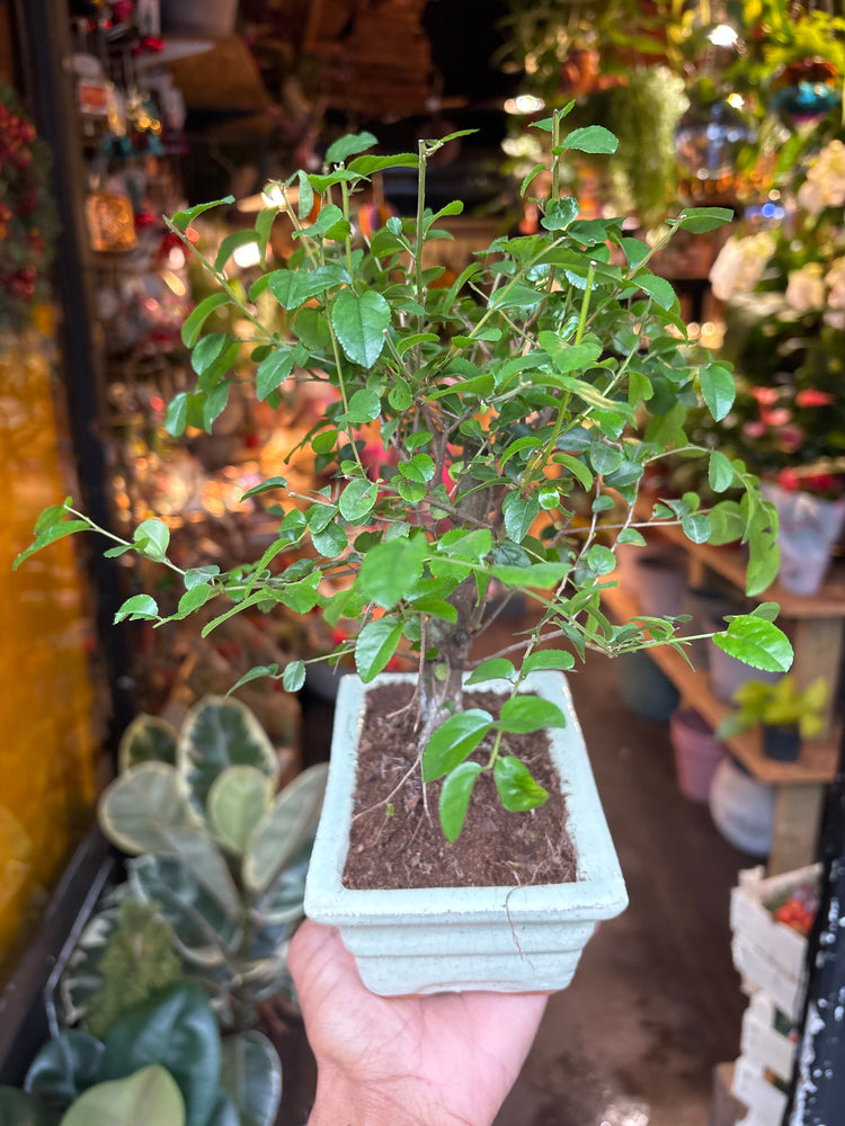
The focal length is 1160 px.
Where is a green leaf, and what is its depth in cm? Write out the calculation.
Position in the image: (165, 827)
Opposite edges: (115, 779), (239, 903)
Apparent size = √((239 - 115)² + (903 - 779)²) = 175 px
Actual size ≈ 15.0 cm
Depth = focal length · actual size / apparent size = 1160 · 15.0 / 175 = 99.4 cm
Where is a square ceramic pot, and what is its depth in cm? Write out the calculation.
Position in the image: (465, 913)
Opposite edges: (305, 886), (623, 884)
Apparent size = √((623 - 305)² + (886 - 884)²) = 318 px
Actual size ≈ 13.4 cm
Depth = focal length · actual size / apparent size = 1160 · 13.4 / 318 = 48.9 cm
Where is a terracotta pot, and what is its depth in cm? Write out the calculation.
Position in the image: (694, 753)
Opposite edges: (688, 707), (702, 802)
Apparent size = √((702 - 688)² + (802 - 707)²) = 96 px
Actual size ≈ 11.6 cm
Depth = focal length · actual size / apparent size = 1160 · 11.6 / 96 = 140.2 cm
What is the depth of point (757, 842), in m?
1.292
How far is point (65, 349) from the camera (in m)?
1.082
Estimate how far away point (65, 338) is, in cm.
108.1
